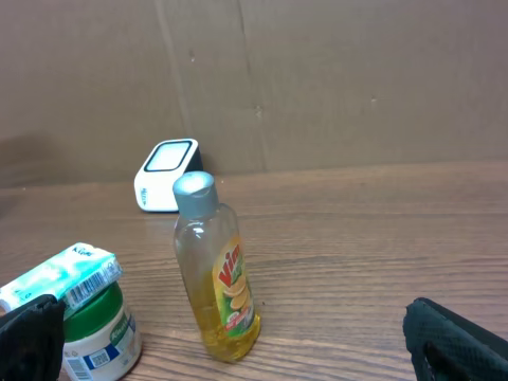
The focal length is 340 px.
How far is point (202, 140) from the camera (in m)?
0.661
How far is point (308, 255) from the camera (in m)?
0.405
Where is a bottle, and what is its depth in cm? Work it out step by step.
Location: (209, 252)
Opposite edges: (182, 273), (242, 259)
Size in pixels = √((242 - 182)² + (273 - 259)²) = 62 px
Real size ≈ 4.8 cm
Distance from the camera = focal length × real size / size in pixels = 340 × 4.8 / 62 = 26.3 cm
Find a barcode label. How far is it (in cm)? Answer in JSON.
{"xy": [74, 363], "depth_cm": 27.5}
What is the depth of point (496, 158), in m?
0.535
